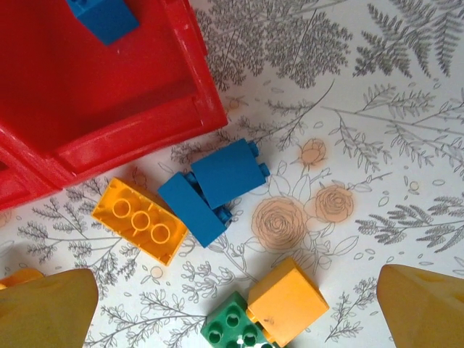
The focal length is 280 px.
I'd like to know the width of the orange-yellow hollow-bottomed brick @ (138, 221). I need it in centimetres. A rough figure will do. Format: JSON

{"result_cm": 3}

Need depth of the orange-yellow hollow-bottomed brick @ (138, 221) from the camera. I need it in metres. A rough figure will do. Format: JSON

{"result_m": 0.19}

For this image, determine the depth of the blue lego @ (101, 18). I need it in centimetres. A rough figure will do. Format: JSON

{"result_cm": 19}

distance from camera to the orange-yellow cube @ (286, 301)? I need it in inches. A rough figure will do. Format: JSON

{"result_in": 7}

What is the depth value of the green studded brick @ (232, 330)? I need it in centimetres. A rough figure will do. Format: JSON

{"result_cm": 18}

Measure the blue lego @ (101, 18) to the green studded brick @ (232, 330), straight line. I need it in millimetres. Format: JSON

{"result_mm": 226}

